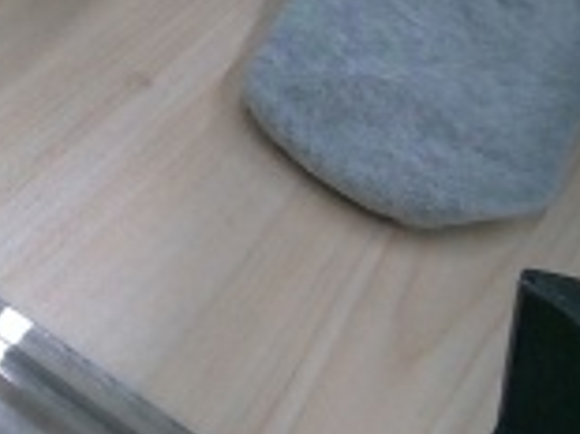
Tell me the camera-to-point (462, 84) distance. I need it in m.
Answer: 0.213 meters
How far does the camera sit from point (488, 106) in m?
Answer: 0.210 meters
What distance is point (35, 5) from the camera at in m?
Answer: 0.183 meters
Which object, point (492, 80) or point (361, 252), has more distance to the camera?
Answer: point (492, 80)
